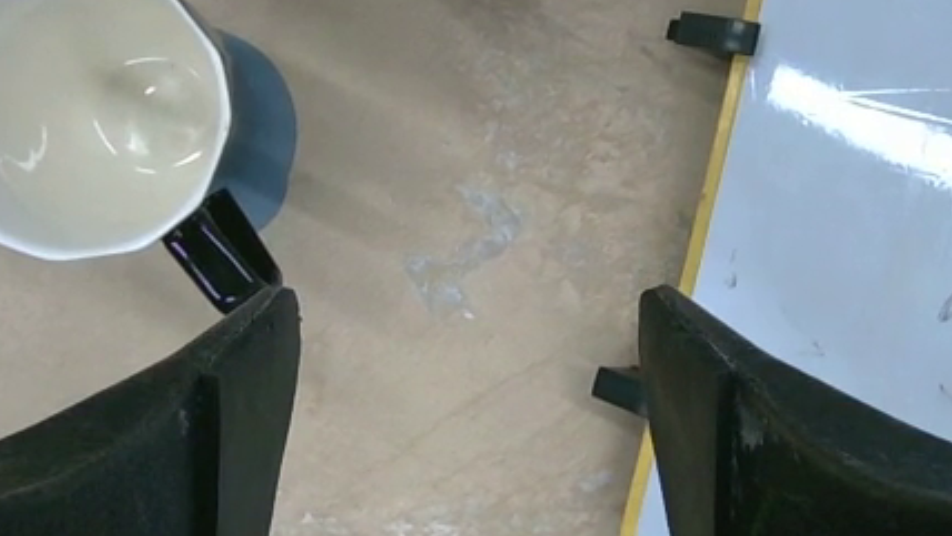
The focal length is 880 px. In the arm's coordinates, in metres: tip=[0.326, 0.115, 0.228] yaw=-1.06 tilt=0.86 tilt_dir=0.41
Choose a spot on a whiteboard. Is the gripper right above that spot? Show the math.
Whiteboard: at (941, 225)
Where the gripper would land: (412, 228)
Offset right in the picture ≈ 0.187 m
Offset up in the picture ≈ 0.003 m
Picture right, in the arm's axes = (cos(yaw), sin(yaw)) = (cos(-1.06), sin(-1.06)) = (0.489, -0.872)
Picture up, in the arm's axes = (-sin(yaw), cos(yaw)) = (0.872, 0.489)
Move = offset right × picture right + offset up × picture up = 0.187 × (0.489, -0.872) + 0.003 × (0.872, 0.489) = (0.094, -0.162) m
Target = tip + move = (0.326, 0.115) + (0.094, -0.162) = (0.420, -0.047) m
Length of the move = √(0.094² + (-0.162)²) = 0.187 m
Lined up (within 0.02 m)? 0.187 ≥ 0.02, so no
